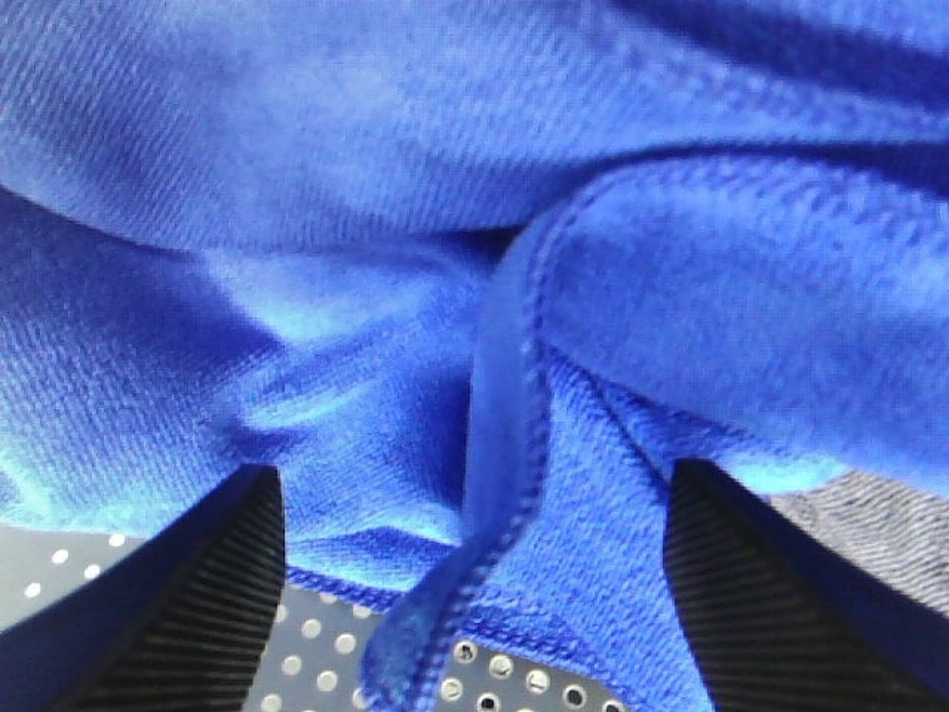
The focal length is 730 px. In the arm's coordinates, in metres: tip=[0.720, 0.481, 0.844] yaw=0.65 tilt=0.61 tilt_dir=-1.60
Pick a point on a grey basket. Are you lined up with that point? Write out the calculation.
Grey basket: at (534, 669)
Going straight down, the gripper lands at: (471, 516)
Gap right in the image: about 0.015 m
Gap up in the image: about -0.096 m
Image right, in the arm's axes = (cos(yaw), sin(yaw)) = (cos(0.65), sin(0.65)) = (0.796, 0.605)
Image up, in the arm's axes = (-sin(yaw), cos(yaw)) = (-0.605, 0.796)
Move = gap right * image right + gap up * image up = 0.015 * (0.796, 0.605) + (-0.096) * (-0.605, 0.796) = (0.070, -0.067) m
Target = tip + move = (0.720, 0.481) + (0.070, -0.067) = (0.790, 0.414) m
Length of the move = sqrt(0.070^2 + (-0.067)^2) = 0.097 m
Lined up (within 0.02 m)? 0.097 >= 0.02, so no
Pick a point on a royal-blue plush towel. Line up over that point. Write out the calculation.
Royal-blue plush towel: at (447, 223)
Going straight down, the gripper lands at: (471, 516)
Gap right in the image: about -0.014 m
Gap up in the image: about 0.042 m
Image right, in the arm's axes = (cos(yaw), sin(yaw)) = (cos(0.65), sin(0.65)) = (0.796, 0.605)
Image up, in the arm's axes = (-sin(yaw), cos(yaw)) = (-0.605, 0.796)
Move = gap right * image right + gap up * image up = -0.014 * (0.796, 0.605) + 0.042 * (-0.605, 0.796) = (-0.037, 0.025) m
Target = tip + move = (0.720, 0.481) + (-0.037, 0.025) = (0.683, 0.506) m
Length of the move = sqrt((-0.037)^2 + 0.025^2) = 0.045 m
Lined up before moving (within 0.02 m)? 0.045 >= 0.02, so no
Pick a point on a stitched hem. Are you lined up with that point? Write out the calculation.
Stitched hem: at (504, 430)
Going straight down, the gripper lands at: (471, 516)
Gap right in the image: about 0.004 m
Gap up in the image: about 0.025 m
Image right, in the arm's axes = (cos(yaw), sin(yaw)) = (cos(0.65), sin(0.65)) = (0.796, 0.605)
Image up, in the arm's axes = (-sin(yaw), cos(yaw)) = (-0.605, 0.796)
Move = gap right * image right + gap up * image up = 0.004 * (0.796, 0.605) + 0.025 * (-0.605, 0.796) = (-0.012, 0.022) m
Target = tip + move = (0.720, 0.481) + (-0.012, 0.022) = (0.708, 0.503) m
Length of the move = sqrt((-0.012)^2 + 0.022^2) = 0.025 m
Lined up (within 0.02 m)? 0.025 >= 0.02, so no
